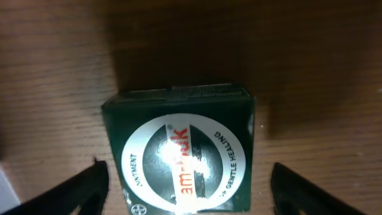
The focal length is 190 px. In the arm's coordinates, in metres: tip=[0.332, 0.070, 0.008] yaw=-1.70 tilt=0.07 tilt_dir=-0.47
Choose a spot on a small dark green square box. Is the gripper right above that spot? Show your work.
Small dark green square box: pixel (179, 149)
Going straight down, the gripper lands at: (188, 177)
Offset right in the image ~ -0.005 m
Offset up in the image ~ 0.022 m
Image right, in the arm's axes = (cos(yaw), sin(yaw)) = (cos(-1.70), sin(-1.70)) = (-0.129, -0.992)
Image up, in the arm's axes = (-sin(yaw), cos(yaw)) = (0.992, -0.129)
Move = offset right * image right + offset up * image up = -0.005 * (-0.129, -0.992) + 0.022 * (0.992, -0.129) = (0.022, 0.002) m
New position = tip + move = (0.332, 0.070) + (0.022, 0.002) = (0.354, 0.072) m
Distance to move = sqrt(0.022**2 + 0.002**2) = 0.022 m
Lined up (within 0.02 m)? 0.022 >= 0.02, so no
